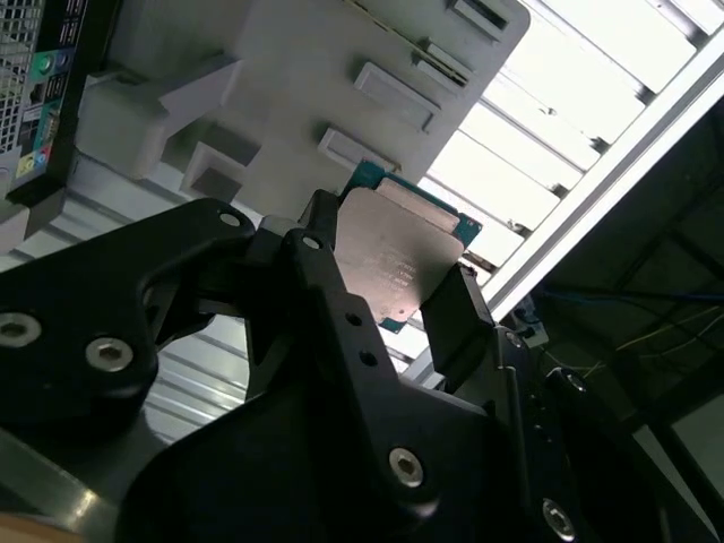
Say the depth of the cpu at (399, 250). Use m. A rough figure will do.
About 0.14 metres.
What's the difference between how far pixel (587, 207) is and how far pixel (363, 450) is from the camera, in m? A rough figure will do.
About 0.27 metres.
Pixel (709, 445): more than 0.5 metres from the lens or not? Answer yes or no.
Yes.
Please report the distance between the lens and pixel (320, 98). Use m. A rough figure will do.
About 0.29 metres.
Is it pixel (428, 108) or pixel (129, 525) that's closer to the camera?
Pixel (129, 525).
quick q: pixel (432, 394) under 0.13 metres from the cam? Answer yes or no.
Yes.
Now find how far the cpu at (399, 250) is from pixel (320, 98). Use m. A rough figure will do.
About 0.19 metres.
